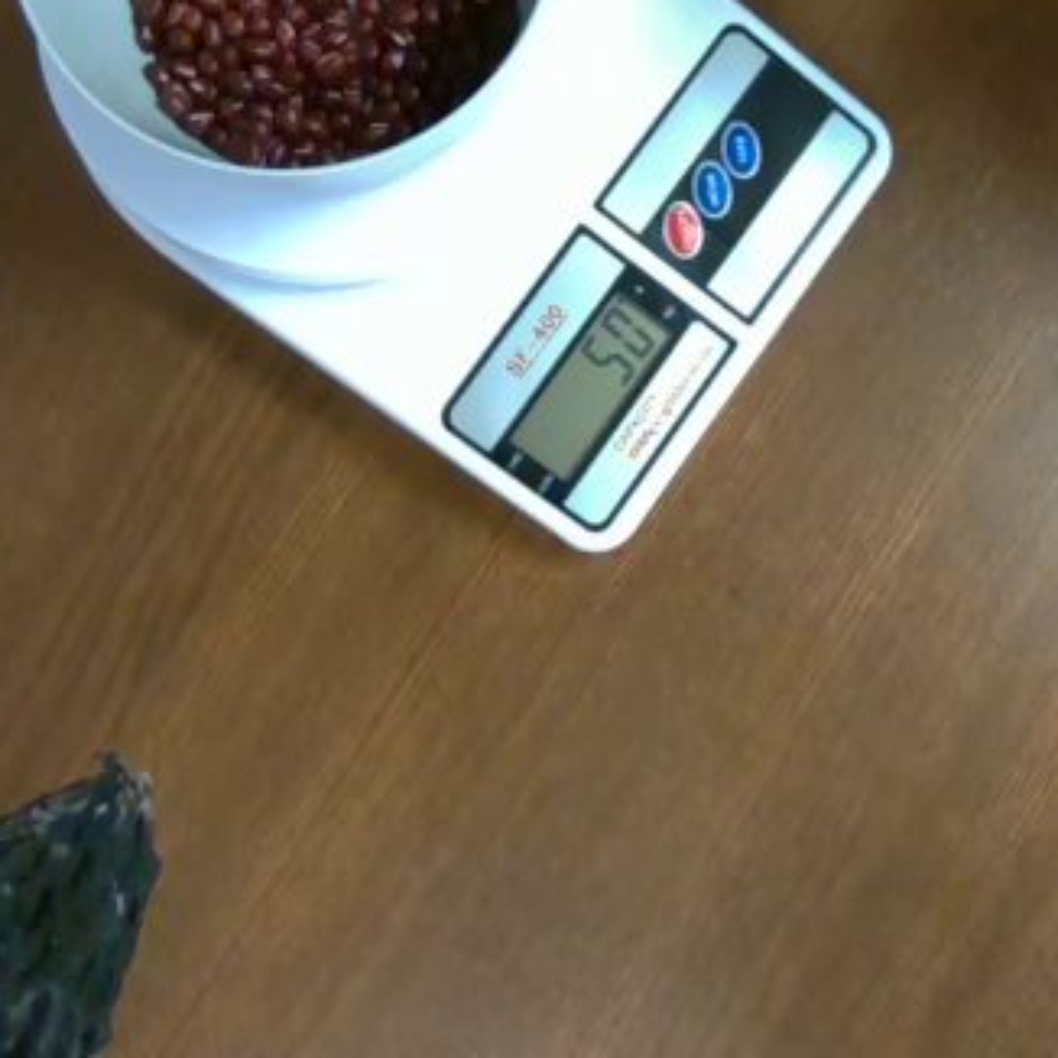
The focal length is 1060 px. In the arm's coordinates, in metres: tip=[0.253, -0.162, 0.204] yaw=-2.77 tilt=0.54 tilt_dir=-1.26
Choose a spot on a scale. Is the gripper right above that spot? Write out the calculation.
Scale: pixel (563, 280)
Spot straight below the gripper: (627, 648)
Offset right in the image ≈ -0.020 m
Offset up in the image ≈ 0.103 m
Image right, in the arm's axes = (cos(yaw), sin(yaw)) = (cos(-2.77), sin(-2.77)) = (-0.932, -0.363)
Image up, in the arm's axes = (-sin(yaw), cos(yaw)) = (0.363, -0.932)
Move = offset right · image right + offset up · image up = -0.020 · (-0.932, -0.363) + 0.103 · (0.363, -0.932) = (0.056, -0.089) m
Goal = tip + move = (0.253, -0.162) + (0.056, -0.089) = (0.309, -0.251) m
Length of the move = √(0.056² + (-0.089)²) = 0.105 m
Lined up (within 0.02 m)? 0.105 ≥ 0.02, so no
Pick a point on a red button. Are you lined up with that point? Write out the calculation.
Red button: pixel (683, 225)
Spot straight below the gripper: (627, 648)
Offset right in the image ≈ 0.014 m
Offset up in the image ≈ 0.121 m
Image right, in the arm's axes = (cos(yaw), sin(yaw)) = (cos(-2.77), sin(-2.77)) = (-0.932, -0.363)
Image up, in the arm's axes = (-sin(yaw), cos(yaw)) = (0.363, -0.932)
Move = offset right · image right + offset up · image up = 0.014 · (-0.932, -0.363) + 0.121 · (0.363, -0.932) = (0.031, -0.118) m
Goal = tip + move = (0.253, -0.162) + (0.031, -0.118) = (0.284, -0.280) m
Length of the move = √(0.031² + (-0.118)²) = 0.122 m
Lined up (within 0.02 m)? 0.122 ≥ 0.02, so no
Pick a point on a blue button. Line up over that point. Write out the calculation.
Blue button: pixel (741, 137)
Spot straight below the gripper: (627, 648)
Offset right in the image ≈ 0.030 m
Offset up in the image ≈ 0.147 m
Image right, in the arm's axes = (cos(yaw), sin(yaw)) = (cos(-2.77), sin(-2.77)) = (-0.932, -0.363)
Image up, in the arm's axes = (-sin(yaw), cos(yaw)) = (0.363, -0.932)
Move = offset right · image right + offset up · image up = 0.030 · (-0.932, -0.363) + 0.147 · (0.363, -0.932) = (0.025, -0.148) m
Goal = tip + move = (0.253, -0.162) + (0.025, -0.148) = (0.278, -0.310) m
Length of the move = √(0.025² + (-0.148)²) = 0.150 m
Already lined up (within 0.02 m)? 0.150 ≥ 0.02, so no
